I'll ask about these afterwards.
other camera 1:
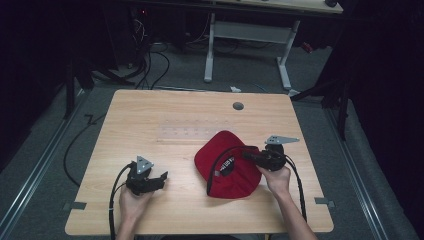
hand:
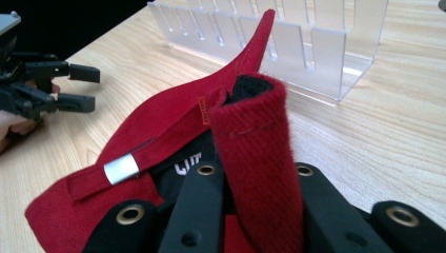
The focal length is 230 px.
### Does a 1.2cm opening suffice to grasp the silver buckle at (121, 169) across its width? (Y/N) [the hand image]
N

